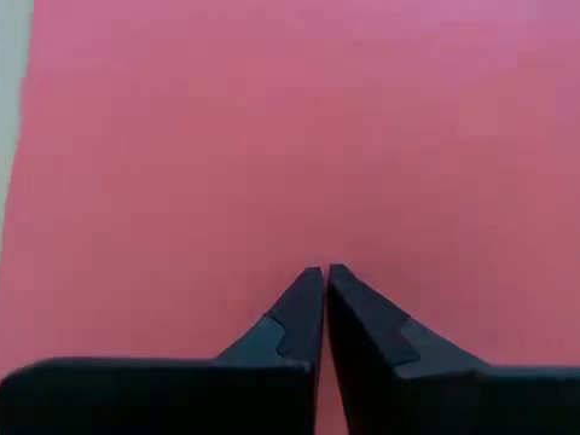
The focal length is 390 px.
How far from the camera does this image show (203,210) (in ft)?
0.393

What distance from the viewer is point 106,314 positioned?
117 mm

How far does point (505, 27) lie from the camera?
12.5 centimetres

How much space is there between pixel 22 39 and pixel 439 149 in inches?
5.84

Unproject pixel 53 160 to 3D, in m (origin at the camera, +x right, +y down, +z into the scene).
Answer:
(-0.077, -0.019, 0.126)

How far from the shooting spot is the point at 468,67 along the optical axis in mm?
124

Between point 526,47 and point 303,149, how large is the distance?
0.078m

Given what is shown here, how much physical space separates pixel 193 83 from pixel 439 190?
0.084 m

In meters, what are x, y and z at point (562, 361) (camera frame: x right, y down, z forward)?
(0.078, 0.041, 0.110)

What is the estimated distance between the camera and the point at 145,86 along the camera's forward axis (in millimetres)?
128

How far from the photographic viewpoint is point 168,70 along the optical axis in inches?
5.05

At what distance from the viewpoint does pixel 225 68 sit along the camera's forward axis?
127 mm

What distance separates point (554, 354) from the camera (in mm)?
111

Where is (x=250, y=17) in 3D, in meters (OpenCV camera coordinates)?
(-0.013, -0.067, 0.130)

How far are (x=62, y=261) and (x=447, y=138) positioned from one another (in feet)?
0.412

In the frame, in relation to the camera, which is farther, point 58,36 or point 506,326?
point 58,36

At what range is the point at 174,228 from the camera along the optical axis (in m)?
0.119

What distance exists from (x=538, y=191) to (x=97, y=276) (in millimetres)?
137

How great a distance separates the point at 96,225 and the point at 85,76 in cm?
5.1
